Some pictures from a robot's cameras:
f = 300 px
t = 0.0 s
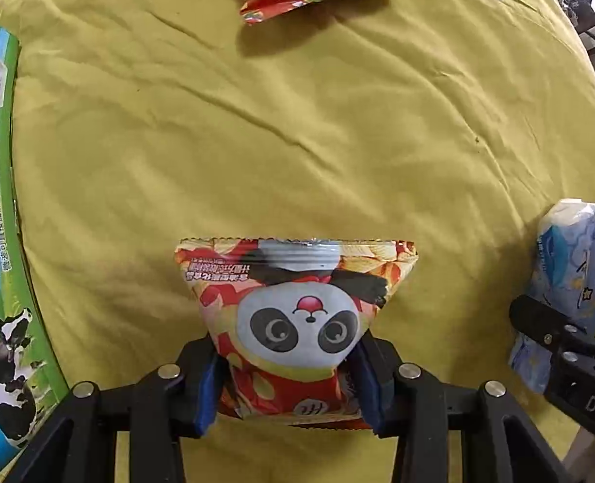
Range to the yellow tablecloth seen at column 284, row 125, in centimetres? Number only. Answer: 12.1
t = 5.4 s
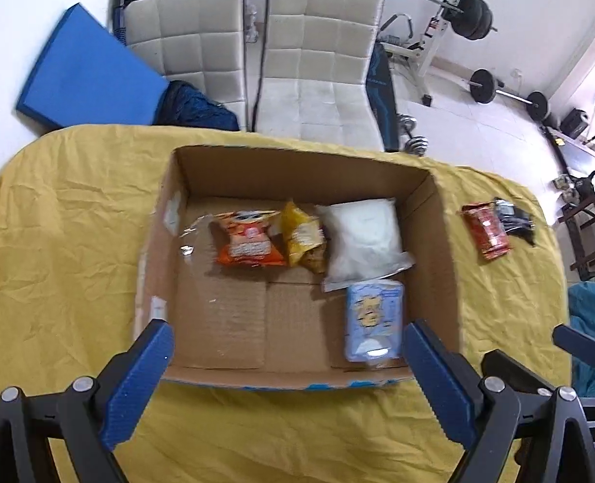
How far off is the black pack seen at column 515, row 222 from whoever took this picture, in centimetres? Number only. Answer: 47.4
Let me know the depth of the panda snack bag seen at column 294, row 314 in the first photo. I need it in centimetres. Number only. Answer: 7.7
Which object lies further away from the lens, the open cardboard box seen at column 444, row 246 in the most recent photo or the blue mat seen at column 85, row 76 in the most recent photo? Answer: blue mat
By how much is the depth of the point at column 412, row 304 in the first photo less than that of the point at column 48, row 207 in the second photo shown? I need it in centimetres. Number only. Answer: 23.4
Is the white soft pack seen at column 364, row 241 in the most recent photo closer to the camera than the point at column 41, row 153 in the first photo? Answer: No
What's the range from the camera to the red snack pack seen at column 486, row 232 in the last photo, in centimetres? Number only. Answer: 44.3
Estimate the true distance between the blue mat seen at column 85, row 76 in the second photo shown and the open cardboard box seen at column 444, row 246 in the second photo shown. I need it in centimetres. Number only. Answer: 78.0
